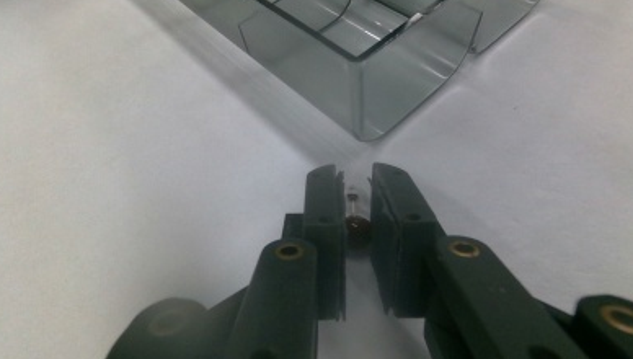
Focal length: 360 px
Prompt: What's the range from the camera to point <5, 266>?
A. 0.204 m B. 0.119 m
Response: B

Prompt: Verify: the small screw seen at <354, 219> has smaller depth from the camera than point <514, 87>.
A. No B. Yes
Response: B

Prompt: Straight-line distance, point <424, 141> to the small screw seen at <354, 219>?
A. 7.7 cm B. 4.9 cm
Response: B

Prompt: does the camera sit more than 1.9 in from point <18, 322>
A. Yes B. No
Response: A

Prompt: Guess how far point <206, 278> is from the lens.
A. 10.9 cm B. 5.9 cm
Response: A

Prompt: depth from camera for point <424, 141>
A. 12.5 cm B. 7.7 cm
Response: A

